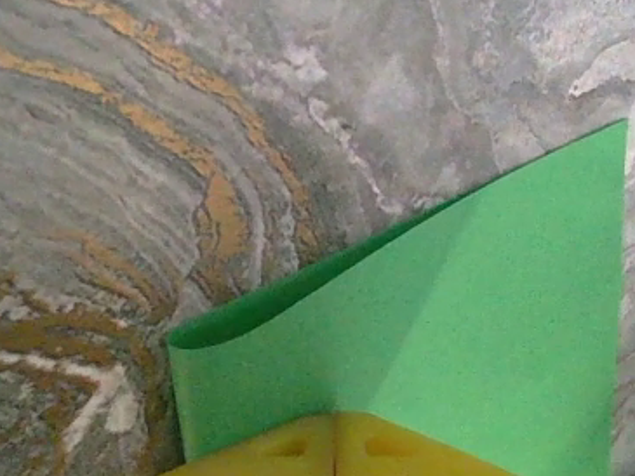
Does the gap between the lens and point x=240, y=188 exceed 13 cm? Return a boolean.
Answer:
False
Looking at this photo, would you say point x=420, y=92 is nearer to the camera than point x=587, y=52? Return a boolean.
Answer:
True
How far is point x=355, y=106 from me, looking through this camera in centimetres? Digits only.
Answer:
8.4
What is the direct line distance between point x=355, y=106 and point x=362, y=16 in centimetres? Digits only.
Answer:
1.1
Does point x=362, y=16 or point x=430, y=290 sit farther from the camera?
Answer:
point x=430, y=290
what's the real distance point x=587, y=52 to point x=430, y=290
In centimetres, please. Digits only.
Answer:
4.9
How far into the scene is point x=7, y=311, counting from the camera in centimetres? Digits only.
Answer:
6.4
